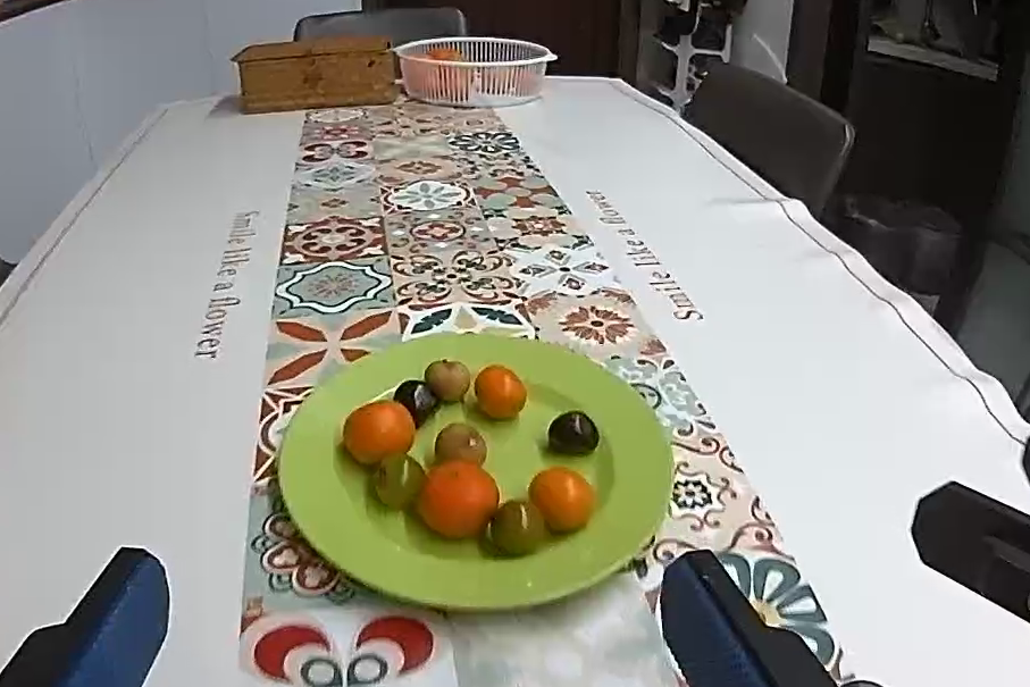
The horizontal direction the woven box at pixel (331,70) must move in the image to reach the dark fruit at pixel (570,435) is right.
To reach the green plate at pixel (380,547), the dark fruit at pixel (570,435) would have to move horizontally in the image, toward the left.
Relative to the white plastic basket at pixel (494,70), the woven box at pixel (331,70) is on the left in the image.
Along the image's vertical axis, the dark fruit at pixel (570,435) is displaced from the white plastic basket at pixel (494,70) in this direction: down.
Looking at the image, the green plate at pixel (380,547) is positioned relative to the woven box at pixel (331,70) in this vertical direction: down.
